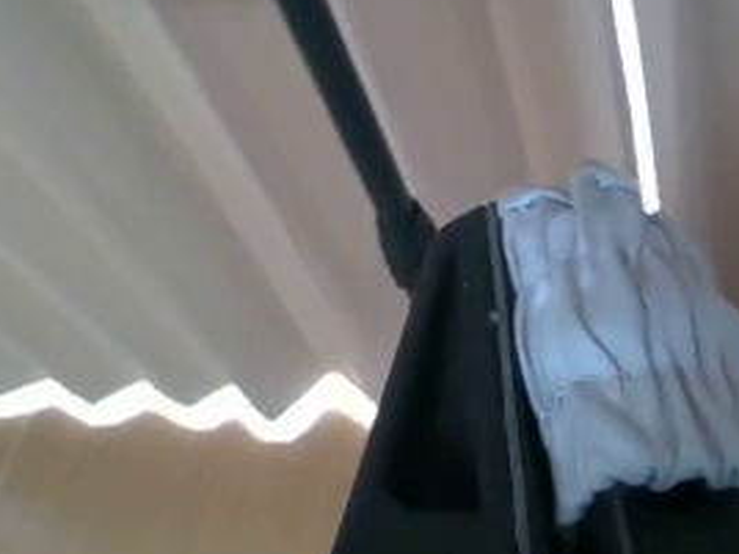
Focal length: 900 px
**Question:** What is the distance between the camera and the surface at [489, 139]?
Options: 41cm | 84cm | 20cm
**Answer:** 84cm

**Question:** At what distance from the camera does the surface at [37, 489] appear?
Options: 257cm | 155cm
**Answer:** 155cm

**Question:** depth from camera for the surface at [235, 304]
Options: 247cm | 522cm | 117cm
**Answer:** 117cm

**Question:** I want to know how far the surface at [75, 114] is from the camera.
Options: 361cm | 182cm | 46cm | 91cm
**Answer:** 91cm

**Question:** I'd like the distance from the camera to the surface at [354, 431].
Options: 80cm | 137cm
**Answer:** 137cm

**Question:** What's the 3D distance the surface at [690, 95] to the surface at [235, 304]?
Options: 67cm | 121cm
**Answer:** 67cm

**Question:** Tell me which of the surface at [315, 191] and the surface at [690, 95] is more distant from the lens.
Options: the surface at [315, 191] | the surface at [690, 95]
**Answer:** the surface at [315, 191]

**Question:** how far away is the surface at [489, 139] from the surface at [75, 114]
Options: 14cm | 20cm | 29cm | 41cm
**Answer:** 41cm

